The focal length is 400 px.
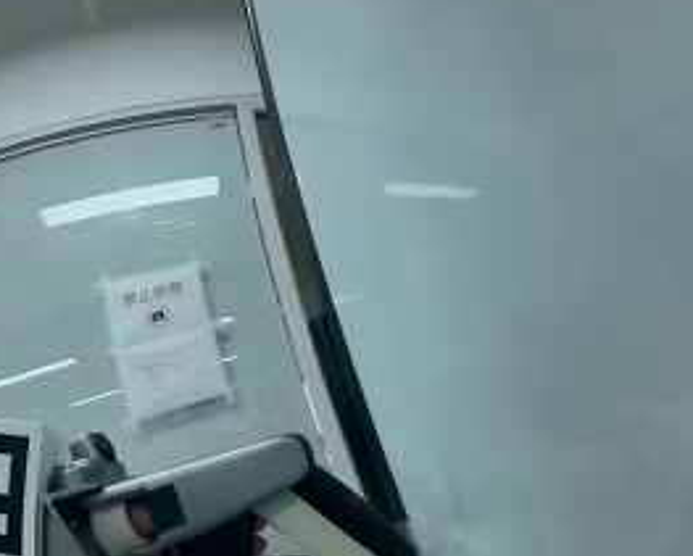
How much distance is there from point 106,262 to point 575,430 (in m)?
1.47

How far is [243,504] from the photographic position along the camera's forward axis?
15.8 centimetres

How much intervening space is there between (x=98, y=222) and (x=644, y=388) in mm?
1576

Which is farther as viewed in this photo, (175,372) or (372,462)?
(175,372)

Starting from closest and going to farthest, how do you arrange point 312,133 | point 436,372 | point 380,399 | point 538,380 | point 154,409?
point 538,380 < point 436,372 < point 380,399 < point 312,133 < point 154,409

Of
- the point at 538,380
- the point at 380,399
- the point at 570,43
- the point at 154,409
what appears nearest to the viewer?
the point at 570,43

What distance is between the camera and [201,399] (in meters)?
1.19

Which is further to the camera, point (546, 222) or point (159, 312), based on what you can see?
point (159, 312)

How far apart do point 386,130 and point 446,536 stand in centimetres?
24.1

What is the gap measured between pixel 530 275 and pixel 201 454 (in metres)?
1.23

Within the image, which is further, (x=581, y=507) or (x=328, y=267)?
(x=328, y=267)

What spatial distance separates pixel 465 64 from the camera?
15.3cm

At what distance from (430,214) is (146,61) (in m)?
1.92

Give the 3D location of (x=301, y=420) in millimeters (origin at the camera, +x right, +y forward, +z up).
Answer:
(-155, 1236, -443)

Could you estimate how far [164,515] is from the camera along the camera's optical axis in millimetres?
149

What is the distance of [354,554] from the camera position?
0.561ft

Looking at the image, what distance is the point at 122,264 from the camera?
130.5cm

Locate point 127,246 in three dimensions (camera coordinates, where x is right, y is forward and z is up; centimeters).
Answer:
(-72.2, 133.4, 12.5)

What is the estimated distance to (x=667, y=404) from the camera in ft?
0.28

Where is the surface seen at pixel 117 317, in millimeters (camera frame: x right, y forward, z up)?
(-718, 1229, -95)

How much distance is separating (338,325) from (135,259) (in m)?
1.23

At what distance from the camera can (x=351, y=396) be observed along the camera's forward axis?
0.30 m

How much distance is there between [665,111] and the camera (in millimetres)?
85
